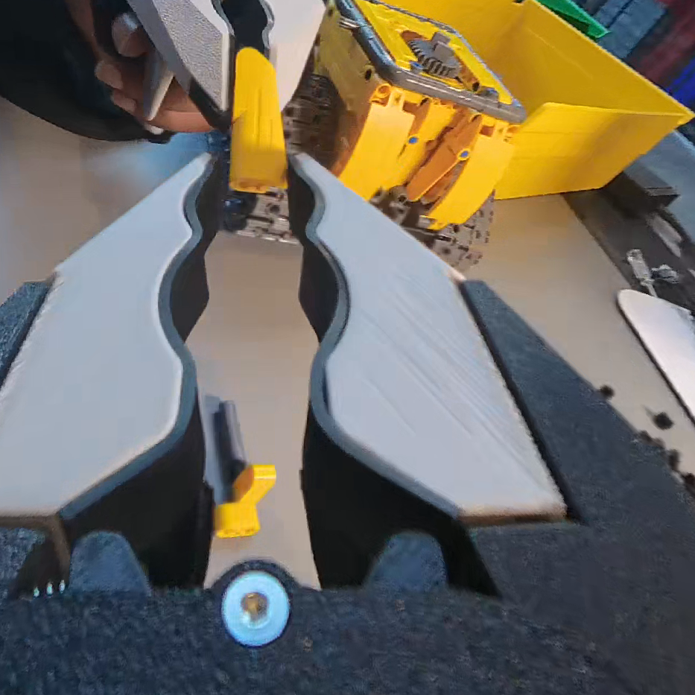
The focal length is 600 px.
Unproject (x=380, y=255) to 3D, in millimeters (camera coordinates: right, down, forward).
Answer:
(5, -16, 102)

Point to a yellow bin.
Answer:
(584,93)

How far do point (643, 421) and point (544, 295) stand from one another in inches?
3.72

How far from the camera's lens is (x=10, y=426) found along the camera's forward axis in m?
0.070

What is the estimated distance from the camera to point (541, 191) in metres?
0.536

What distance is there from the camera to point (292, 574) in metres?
0.223

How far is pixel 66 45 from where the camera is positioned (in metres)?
0.262

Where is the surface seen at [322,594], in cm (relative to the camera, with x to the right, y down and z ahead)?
(-0.3, 2.1, 5.9)

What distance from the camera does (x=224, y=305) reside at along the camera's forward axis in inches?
10.94

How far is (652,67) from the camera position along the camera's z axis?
15.433ft

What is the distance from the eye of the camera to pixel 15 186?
251 millimetres

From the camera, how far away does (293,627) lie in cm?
5.7
